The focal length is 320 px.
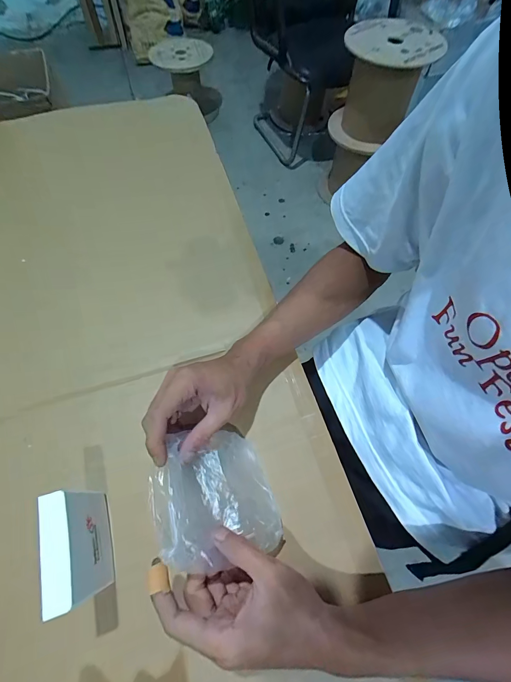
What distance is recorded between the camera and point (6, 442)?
0.378 metres

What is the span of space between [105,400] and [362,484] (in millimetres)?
354

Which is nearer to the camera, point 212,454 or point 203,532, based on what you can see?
point 203,532

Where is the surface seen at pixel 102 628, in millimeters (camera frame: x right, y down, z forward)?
(-143, 267, 298)

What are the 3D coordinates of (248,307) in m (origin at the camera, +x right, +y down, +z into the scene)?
(-0.010, -0.047, 0.455)

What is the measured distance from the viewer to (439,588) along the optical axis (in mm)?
295

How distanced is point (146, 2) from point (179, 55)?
46.4cm

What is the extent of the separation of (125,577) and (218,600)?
0.346ft

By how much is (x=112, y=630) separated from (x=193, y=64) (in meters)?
2.335

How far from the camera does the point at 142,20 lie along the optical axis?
186.3cm

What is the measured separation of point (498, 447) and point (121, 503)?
36.4 centimetres

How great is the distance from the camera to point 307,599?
251mm

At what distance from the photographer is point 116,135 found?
77.7 cm

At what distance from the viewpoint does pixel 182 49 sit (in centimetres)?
171.0

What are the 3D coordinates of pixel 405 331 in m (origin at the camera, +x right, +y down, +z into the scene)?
(0.169, -0.011, 0.361)

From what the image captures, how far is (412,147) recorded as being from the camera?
28.9 cm

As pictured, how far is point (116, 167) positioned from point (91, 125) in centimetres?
15.8

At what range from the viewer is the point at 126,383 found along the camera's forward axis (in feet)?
1.340

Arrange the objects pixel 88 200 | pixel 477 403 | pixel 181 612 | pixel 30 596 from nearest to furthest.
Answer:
pixel 181 612, pixel 477 403, pixel 30 596, pixel 88 200

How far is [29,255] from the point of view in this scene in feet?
1.682

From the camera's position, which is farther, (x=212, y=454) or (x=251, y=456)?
(x=251, y=456)

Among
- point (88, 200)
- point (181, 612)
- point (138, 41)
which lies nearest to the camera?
point (181, 612)

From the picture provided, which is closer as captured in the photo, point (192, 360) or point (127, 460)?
point (127, 460)
